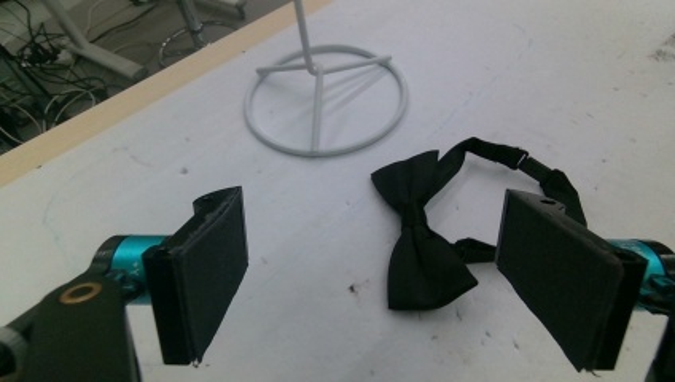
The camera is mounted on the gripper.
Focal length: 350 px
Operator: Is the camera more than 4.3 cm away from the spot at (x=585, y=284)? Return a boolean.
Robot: true
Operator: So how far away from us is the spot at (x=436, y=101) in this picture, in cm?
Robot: 28.2 cm
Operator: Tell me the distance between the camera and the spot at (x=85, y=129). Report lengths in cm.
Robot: 32.1 cm
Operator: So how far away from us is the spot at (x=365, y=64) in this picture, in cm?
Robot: 31.2 cm
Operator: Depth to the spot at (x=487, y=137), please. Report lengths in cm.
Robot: 25.6 cm
